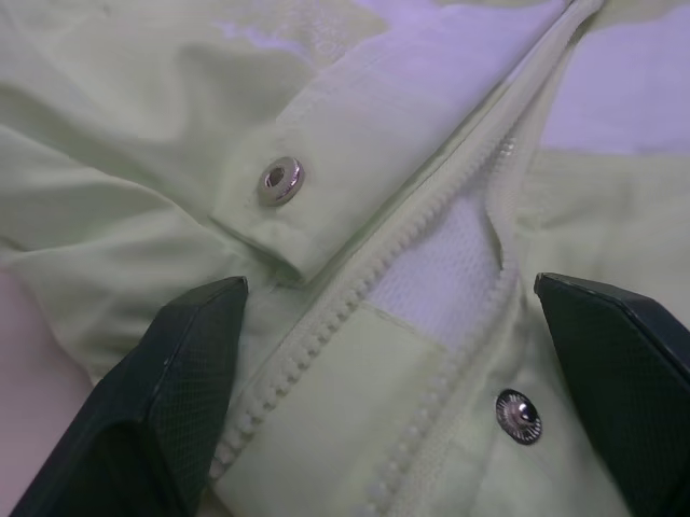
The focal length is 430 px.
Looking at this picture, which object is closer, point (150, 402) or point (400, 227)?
point (150, 402)

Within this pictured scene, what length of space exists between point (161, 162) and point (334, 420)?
0.08 meters

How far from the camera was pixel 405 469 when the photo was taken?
79 mm

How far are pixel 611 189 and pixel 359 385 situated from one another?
0.290ft

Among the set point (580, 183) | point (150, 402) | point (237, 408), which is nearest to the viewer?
point (150, 402)

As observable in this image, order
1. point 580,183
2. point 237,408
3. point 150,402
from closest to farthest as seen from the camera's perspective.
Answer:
1. point 150,402
2. point 237,408
3. point 580,183

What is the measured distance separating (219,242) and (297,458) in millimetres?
54

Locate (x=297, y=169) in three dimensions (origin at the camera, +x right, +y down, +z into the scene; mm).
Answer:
(-12, -23, 109)

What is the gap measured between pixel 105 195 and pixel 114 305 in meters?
0.03

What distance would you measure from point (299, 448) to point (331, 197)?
0.188 ft

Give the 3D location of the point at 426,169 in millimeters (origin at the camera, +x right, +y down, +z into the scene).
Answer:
(22, -25, 117)

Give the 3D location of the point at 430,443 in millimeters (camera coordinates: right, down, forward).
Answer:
(17, 36, 82)

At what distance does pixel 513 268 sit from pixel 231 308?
0.07 meters

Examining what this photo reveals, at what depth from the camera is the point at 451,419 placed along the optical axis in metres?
0.09

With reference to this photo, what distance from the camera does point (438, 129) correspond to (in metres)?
0.12

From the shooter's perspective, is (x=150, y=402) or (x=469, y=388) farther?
(x=469, y=388)

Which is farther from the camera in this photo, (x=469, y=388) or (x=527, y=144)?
(x=527, y=144)

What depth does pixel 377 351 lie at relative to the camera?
0.09 meters

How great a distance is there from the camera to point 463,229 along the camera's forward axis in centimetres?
11.3

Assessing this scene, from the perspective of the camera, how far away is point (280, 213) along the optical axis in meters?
0.11

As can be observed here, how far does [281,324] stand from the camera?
0.325 feet

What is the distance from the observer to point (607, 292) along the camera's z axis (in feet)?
0.27

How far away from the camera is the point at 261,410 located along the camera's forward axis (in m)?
0.09
